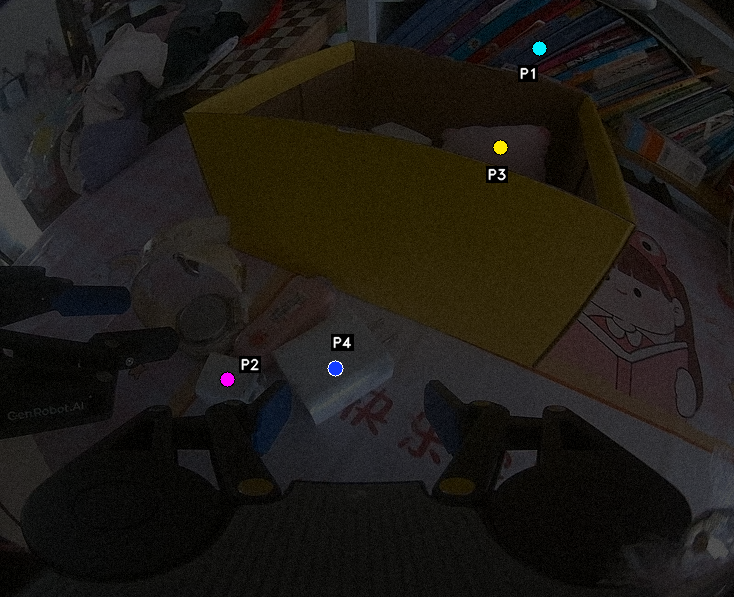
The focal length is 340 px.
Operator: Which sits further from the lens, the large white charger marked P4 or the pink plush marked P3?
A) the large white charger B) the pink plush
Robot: B
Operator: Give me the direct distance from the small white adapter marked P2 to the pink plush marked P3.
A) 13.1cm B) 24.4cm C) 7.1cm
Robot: B
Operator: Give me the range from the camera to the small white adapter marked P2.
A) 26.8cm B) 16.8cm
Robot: B
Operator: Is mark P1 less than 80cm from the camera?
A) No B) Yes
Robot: B
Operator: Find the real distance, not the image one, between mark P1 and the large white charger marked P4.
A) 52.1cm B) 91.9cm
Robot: A
